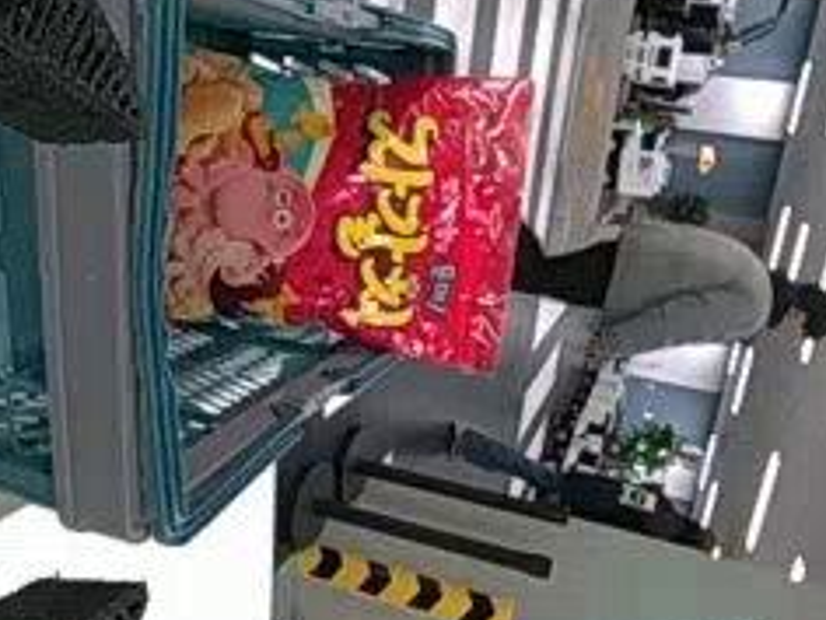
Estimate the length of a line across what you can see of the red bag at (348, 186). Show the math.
Physical span ≈ 14.4 cm
Edge pixels: (336, 330), (358, 85)
Span in the image = sqrt((358 - 336)^2 + (330 - 85)^2) = 246 px
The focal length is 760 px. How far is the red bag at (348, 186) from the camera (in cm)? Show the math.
Distance = focal length * physical span / span in the image = 760 * 14.4 / 246 = 44.5 cm
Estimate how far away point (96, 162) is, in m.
0.23
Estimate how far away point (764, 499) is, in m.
8.55
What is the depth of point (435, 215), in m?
0.44
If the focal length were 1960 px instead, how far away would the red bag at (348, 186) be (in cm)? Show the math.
Distance = focal length * physical span / span in the image = 1960 * 14.4 / 246 = 114.7 cm
